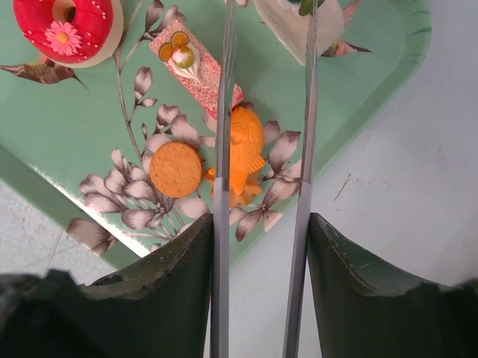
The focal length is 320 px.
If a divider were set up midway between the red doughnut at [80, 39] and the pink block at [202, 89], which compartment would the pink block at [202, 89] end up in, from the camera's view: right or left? right
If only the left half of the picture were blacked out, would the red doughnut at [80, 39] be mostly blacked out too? yes
